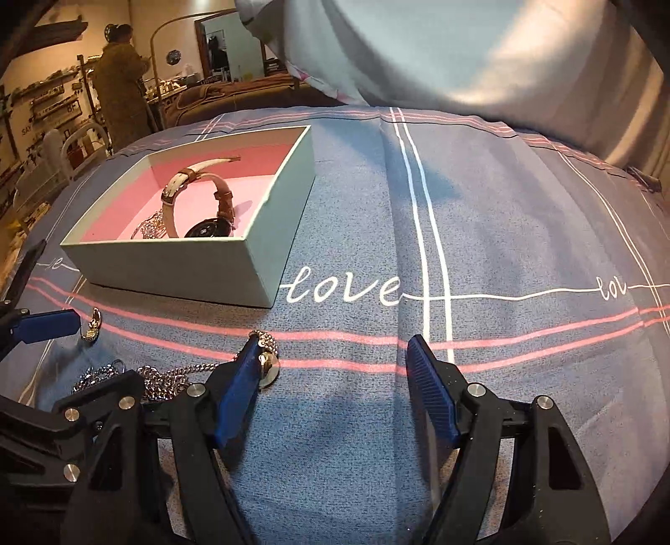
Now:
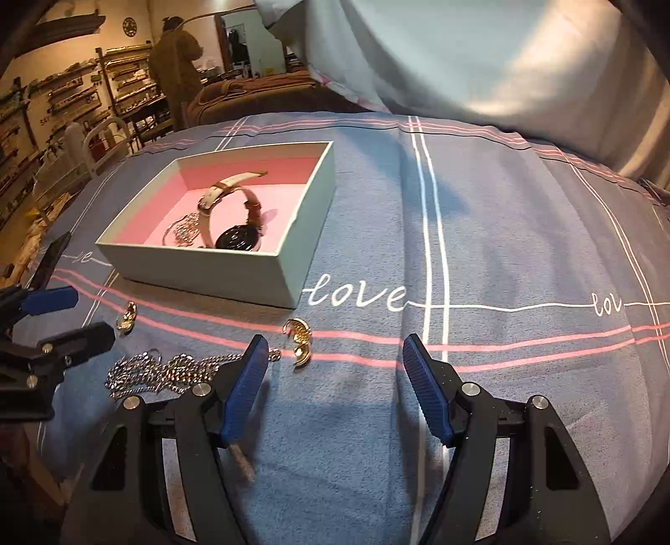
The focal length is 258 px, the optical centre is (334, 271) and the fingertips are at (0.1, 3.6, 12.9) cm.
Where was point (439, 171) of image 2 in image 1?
[425, 158]
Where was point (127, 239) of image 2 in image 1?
[93, 237]
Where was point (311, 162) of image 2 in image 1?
[287, 147]
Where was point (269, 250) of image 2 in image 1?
[236, 235]
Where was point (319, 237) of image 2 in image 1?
[297, 226]
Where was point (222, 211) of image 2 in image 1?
[192, 206]
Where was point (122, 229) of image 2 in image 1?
[88, 228]
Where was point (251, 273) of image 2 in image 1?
[219, 264]
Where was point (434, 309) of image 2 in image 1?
[433, 301]
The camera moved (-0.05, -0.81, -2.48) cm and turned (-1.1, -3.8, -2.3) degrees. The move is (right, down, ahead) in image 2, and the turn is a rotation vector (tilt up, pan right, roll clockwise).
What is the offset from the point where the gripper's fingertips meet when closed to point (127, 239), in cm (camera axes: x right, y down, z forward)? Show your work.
Same point in image 1: (93, 237)
Lens distortion: too large to triangulate
Depth by eye ≈ 19.9 cm
Right of the camera ≈ -21.2 cm
Down from the camera ≈ -3.3 cm
From the fingertips = (right, down, depth) - fingertips = (-21.2, -3.3, 19.9) - (0.1, 3.6, 12.9) = (-21.3, -6.9, 7.0) cm
Is that point where the fingertips would close? no
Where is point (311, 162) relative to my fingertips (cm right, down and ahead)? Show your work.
Same point in image 1: (287, 147)
Lens distortion: too large to triangulate
Depth by eye ≈ 23.6 cm
Right of the camera ≈ -2.3 cm
Down from the camera ≈ -10.6 cm
From the fingertips = (right, down, depth) - fingertips = (-2.3, -10.6, 23.6) - (0.1, 3.6, 12.9) = (-2.4, -14.2, 10.7) cm
Is that point where the fingertips would close? no
